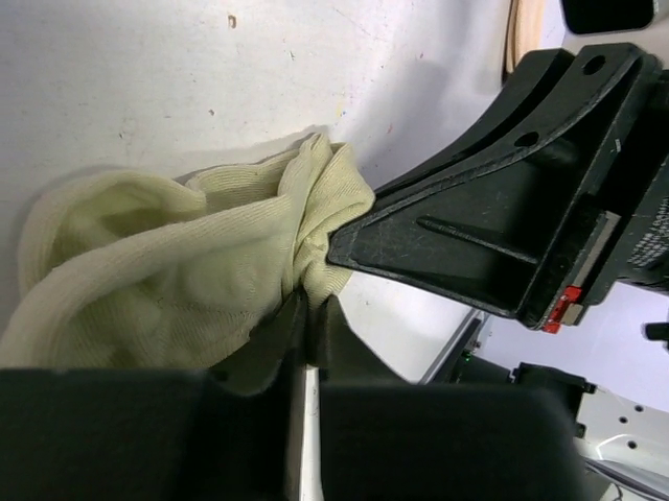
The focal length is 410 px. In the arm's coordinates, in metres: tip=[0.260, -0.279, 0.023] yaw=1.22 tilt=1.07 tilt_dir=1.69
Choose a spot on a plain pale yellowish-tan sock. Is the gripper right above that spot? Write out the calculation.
Plain pale yellowish-tan sock: pixel (147, 270)
Going straight down, the gripper lands at: (284, 289)
Gap right in the picture ≈ -0.059 m
Gap up in the picture ≈ 0.040 m
Picture right, in the arm's axes = (cos(yaw), sin(yaw)) = (cos(1.22), sin(1.22)) = (0.344, 0.939)
Picture up, in the arm's axes = (-sin(yaw), cos(yaw)) = (-0.939, 0.344)
Move = gap right × picture right + gap up × picture up = -0.059 × (0.344, 0.939) + 0.040 × (-0.939, 0.344) = (-0.058, -0.042) m
New position = tip + move = (0.260, -0.279) + (-0.058, -0.042) = (0.202, -0.321) m
Distance to move = √((-0.058)² + (-0.042)²) = 0.072 m
Lined up (within 0.02 m)? 0.072 ≥ 0.02, so no
